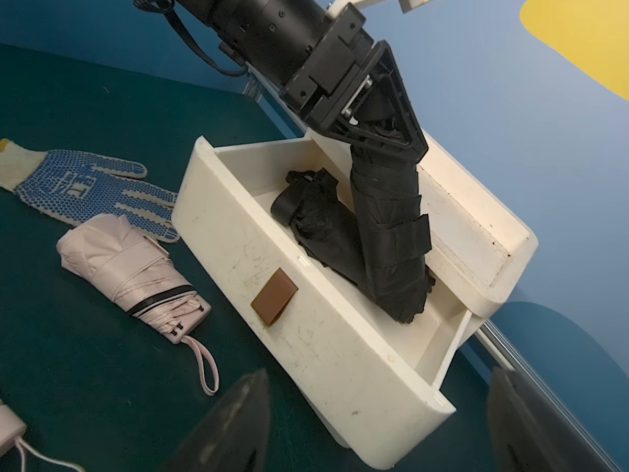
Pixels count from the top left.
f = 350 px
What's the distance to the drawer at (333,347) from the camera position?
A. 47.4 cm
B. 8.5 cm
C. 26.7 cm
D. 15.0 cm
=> C.
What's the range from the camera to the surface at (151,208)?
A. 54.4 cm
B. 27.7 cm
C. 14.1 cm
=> A.
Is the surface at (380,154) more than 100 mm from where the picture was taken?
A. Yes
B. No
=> A.
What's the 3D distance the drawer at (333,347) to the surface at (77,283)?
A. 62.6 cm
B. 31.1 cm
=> B.
